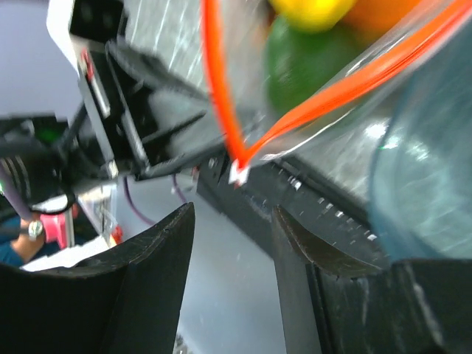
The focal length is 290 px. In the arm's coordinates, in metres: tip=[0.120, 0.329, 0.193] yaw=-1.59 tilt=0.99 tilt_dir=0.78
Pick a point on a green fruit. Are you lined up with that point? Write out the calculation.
Green fruit: pixel (302, 60)
Where the gripper would land, going straight down: (380, 162)
Gap right in the picture ~ 0.010 m, after correcting for the viewing angle (in raw pixels, the point is left of the landing spot)
Gap up in the picture ~ 0.075 m
Picture right, in the arm's axes = (cos(yaw), sin(yaw)) = (cos(-1.59), sin(-1.59)) = (-0.019, -1.000)
Picture up, in the arm's axes = (-sin(yaw), cos(yaw)) = (1.000, -0.019)
Move = gap right * picture right + gap up * picture up = 0.010 * (-0.019, -1.000) + 0.075 * (1.000, -0.019) = (0.075, -0.011) m
Target = tip + move = (0.120, 0.329) + (0.075, -0.011) = (0.195, 0.318) m
Distance to move = sqrt(0.075**2 + (-0.011)**2) = 0.076 m
Lined up (within 0.02 m)? 0.076 >= 0.02, so no
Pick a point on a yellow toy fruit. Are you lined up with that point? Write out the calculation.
Yellow toy fruit: pixel (307, 15)
Where the gripper would land, going straight down: (380, 162)
Gap right in the picture ~ 0.025 m, after correcting for the viewing angle (in raw pixels, the point is left of the landing spot)
Gap up in the picture ~ 0.091 m
Picture right, in the arm's axes = (cos(yaw), sin(yaw)) = (cos(-1.59), sin(-1.59)) = (-0.019, -1.000)
Picture up, in the arm's axes = (-sin(yaw), cos(yaw)) = (1.000, -0.019)
Move = gap right * picture right + gap up * picture up = 0.025 * (-0.019, -1.000) + 0.091 * (1.000, -0.019) = (0.091, -0.027) m
Target = tip + move = (0.120, 0.329) + (0.091, -0.027) = (0.211, 0.302) m
Distance to move = sqrt(0.091**2 + (-0.027)**2) = 0.095 m
Lined up (within 0.02 m)? 0.095 >= 0.02, so no
